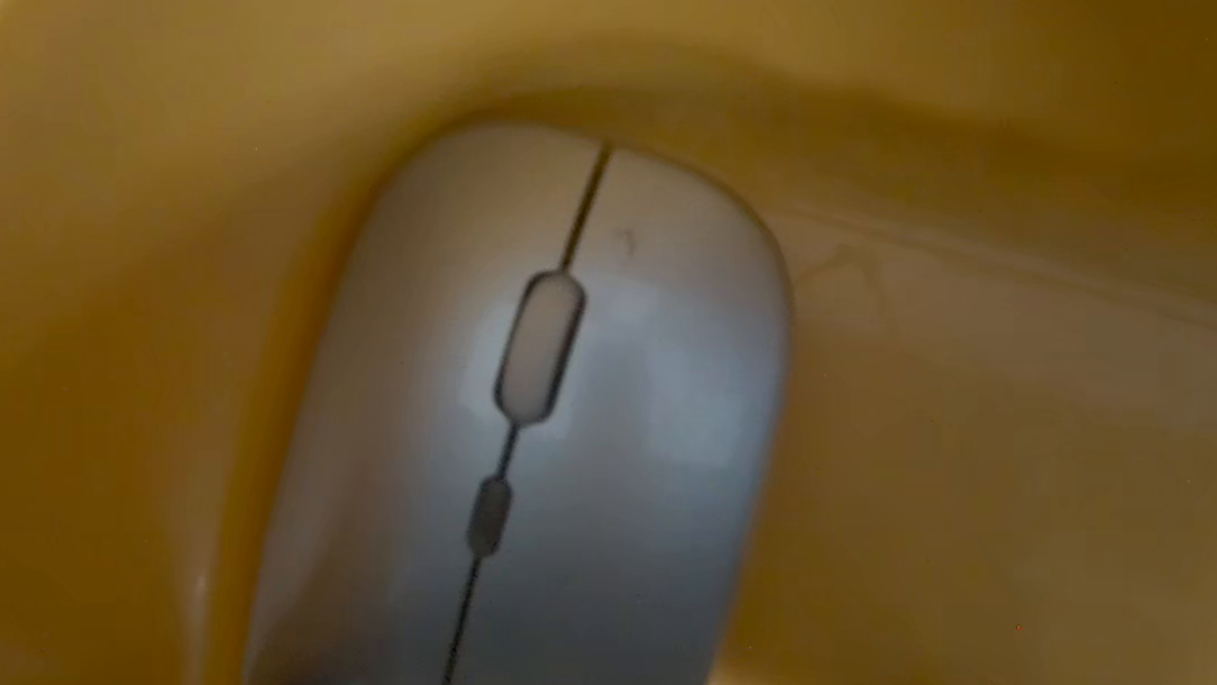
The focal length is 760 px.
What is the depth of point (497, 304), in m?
0.08
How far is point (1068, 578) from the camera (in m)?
0.10
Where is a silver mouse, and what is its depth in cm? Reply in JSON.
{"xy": [523, 471], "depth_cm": 8.2}
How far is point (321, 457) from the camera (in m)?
0.09
